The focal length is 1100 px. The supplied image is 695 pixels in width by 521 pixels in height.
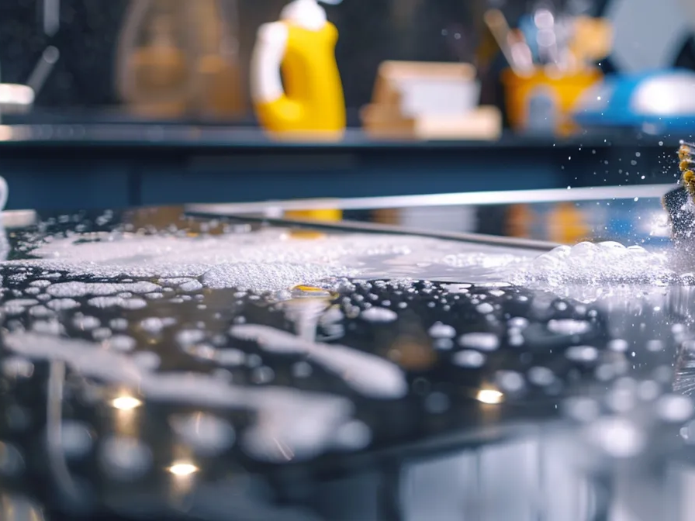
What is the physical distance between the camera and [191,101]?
2.56m

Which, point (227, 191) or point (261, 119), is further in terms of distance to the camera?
point (261, 119)

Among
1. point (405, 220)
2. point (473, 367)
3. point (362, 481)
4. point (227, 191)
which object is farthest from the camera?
point (227, 191)

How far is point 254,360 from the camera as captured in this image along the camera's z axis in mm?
367

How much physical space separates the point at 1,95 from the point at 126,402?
216 cm

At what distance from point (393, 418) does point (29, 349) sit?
155 mm

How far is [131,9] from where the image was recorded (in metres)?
2.47

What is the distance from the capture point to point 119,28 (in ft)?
8.06

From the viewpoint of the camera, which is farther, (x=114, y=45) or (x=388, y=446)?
(x=114, y=45)

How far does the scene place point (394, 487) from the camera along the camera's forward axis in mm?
241

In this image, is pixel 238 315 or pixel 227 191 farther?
pixel 227 191

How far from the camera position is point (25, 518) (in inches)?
8.6

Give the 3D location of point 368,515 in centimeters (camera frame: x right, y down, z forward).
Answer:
(0, 5, 23)

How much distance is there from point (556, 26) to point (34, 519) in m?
2.84

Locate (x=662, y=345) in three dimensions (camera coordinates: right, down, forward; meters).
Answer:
(0.11, 0.03, 0.39)

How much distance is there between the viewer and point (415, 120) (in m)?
2.52

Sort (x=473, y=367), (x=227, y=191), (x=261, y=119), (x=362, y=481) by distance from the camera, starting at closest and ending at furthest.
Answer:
(x=362, y=481), (x=473, y=367), (x=227, y=191), (x=261, y=119)

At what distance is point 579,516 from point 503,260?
44 cm

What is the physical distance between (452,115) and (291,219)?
66.5 inches

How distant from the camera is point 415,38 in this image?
292 centimetres

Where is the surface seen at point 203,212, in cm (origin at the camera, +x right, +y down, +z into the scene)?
(-14, -5, 109)

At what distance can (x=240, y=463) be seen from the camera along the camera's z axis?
0.25 m

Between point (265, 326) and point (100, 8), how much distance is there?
2144mm
